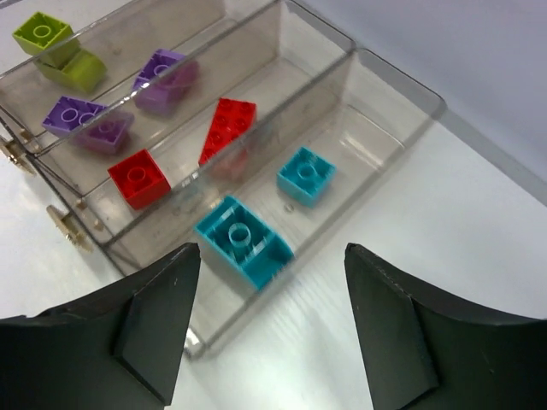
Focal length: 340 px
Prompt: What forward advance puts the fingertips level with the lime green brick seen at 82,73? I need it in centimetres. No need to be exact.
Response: About 19 cm

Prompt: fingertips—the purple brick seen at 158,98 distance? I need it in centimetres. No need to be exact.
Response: About 17 cm

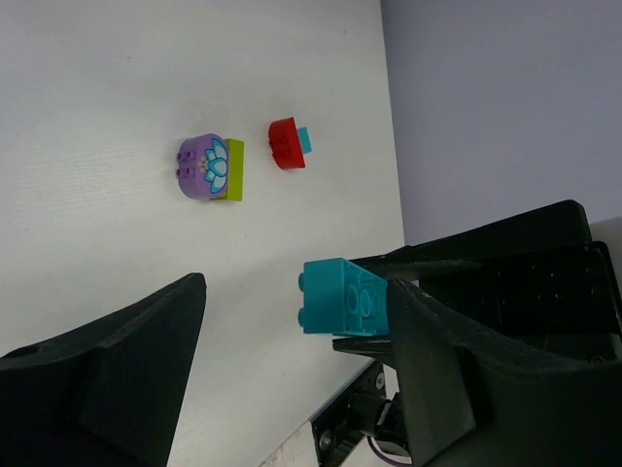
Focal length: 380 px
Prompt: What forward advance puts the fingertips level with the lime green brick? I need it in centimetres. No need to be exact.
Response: About 24 cm

